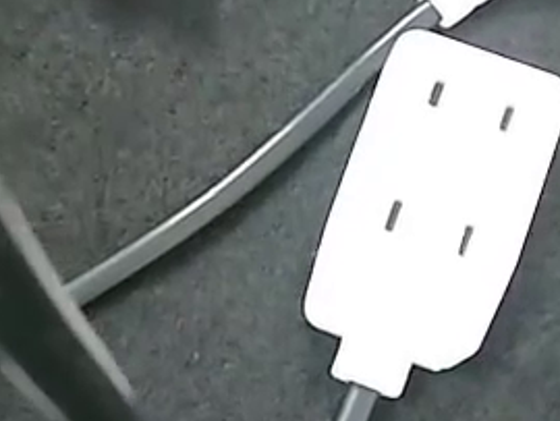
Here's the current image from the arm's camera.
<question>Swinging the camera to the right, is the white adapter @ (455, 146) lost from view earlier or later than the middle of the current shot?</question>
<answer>later</answer>
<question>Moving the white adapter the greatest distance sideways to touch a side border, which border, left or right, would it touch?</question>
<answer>left</answer>
